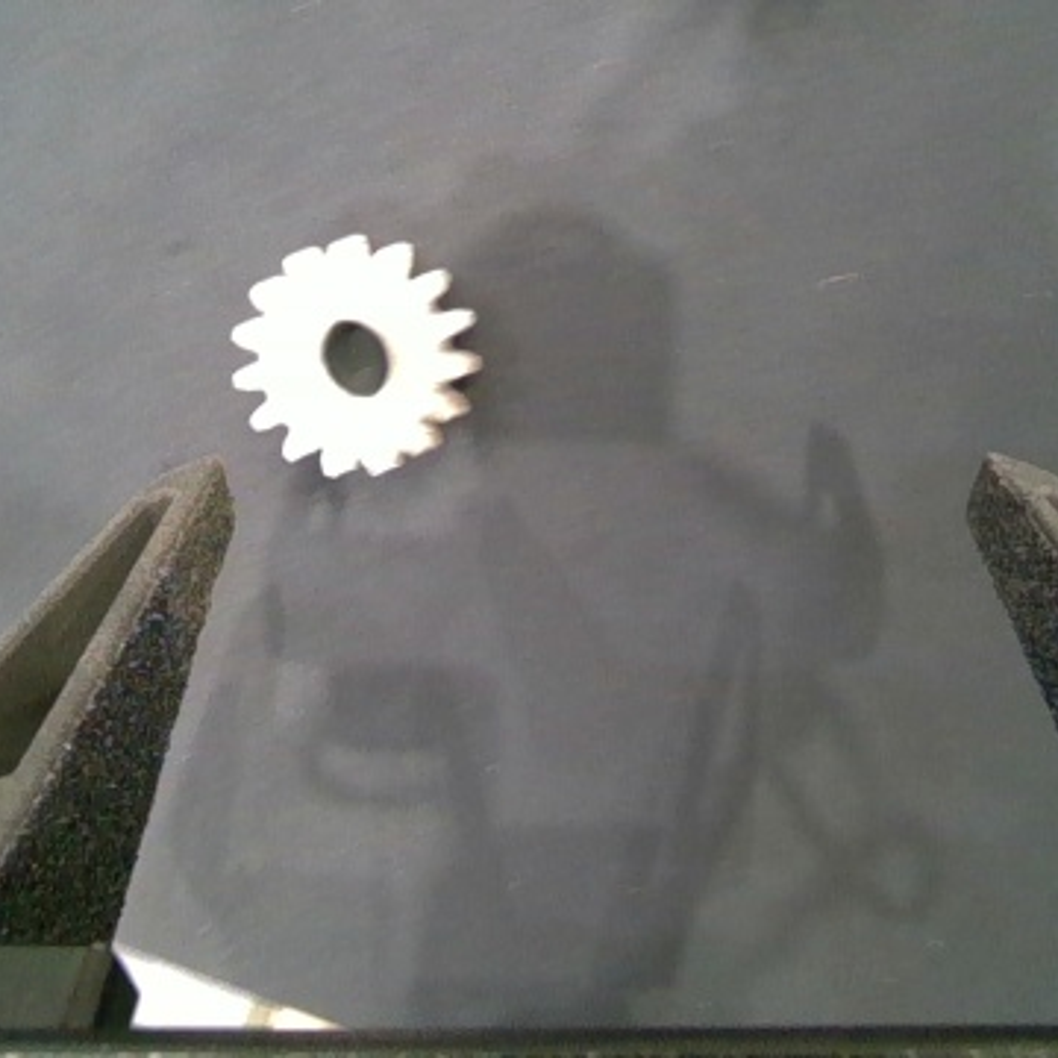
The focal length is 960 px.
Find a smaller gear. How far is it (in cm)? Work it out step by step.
Position in the image: (357, 357)
Opposite edges: (297, 254), (410, 453)
Size in pixels = sqrt((410 - 297)^2 + (453 - 254)^2) = 229 px
Actual size ≈ 4.1 cm
Distance from the camera = focal length * actual size / size in pixels = 960 * 4.1 / 229 = 17.2 cm
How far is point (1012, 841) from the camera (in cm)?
22.2
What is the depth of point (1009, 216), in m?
0.188
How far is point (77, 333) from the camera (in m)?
0.197
